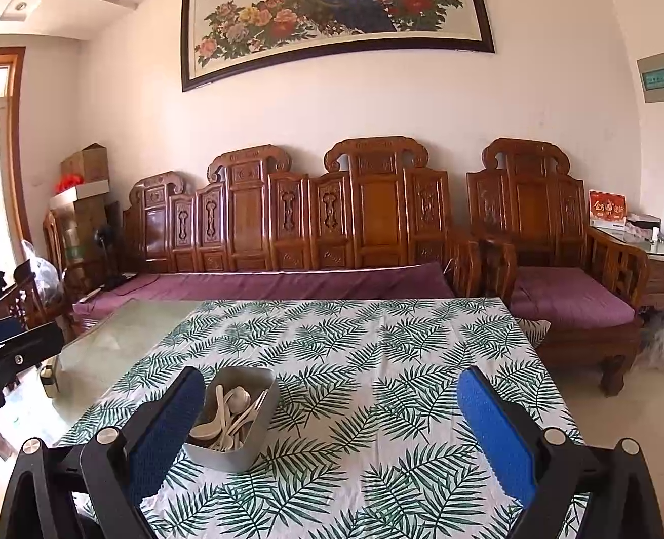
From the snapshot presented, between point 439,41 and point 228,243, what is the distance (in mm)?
1609

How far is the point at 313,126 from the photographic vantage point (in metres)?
1.525

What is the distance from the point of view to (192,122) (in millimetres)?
1625

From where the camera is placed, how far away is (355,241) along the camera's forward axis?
1.540m

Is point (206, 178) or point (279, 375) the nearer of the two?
point (279, 375)

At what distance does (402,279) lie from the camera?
52.03 inches

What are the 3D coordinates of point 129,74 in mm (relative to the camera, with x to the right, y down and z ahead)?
(-1465, -1450, 1581)

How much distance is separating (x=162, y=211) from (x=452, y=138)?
176.0 centimetres

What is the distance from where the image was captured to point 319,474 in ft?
1.236

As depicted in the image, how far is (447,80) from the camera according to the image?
51.52 inches

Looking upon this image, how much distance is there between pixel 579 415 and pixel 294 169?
1686 millimetres

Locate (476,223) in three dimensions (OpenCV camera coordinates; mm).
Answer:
(711, -232, 1410)

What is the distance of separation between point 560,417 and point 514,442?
20.06 inches

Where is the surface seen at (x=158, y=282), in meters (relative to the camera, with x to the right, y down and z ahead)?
(-1.009, 0.067, 1.621)

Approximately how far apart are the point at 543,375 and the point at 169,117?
86.93 inches

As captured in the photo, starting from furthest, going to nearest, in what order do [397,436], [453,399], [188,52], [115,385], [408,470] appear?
[188,52]
[115,385]
[453,399]
[397,436]
[408,470]

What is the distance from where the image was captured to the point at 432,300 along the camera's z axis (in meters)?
0.873

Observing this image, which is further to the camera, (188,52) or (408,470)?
(188,52)

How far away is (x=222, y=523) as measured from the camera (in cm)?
29.1

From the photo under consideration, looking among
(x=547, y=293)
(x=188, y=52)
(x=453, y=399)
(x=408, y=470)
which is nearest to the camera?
(x=408, y=470)

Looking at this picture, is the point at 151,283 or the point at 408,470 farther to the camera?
the point at 151,283

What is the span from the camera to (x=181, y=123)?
164.1cm

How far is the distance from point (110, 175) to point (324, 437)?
238.8cm
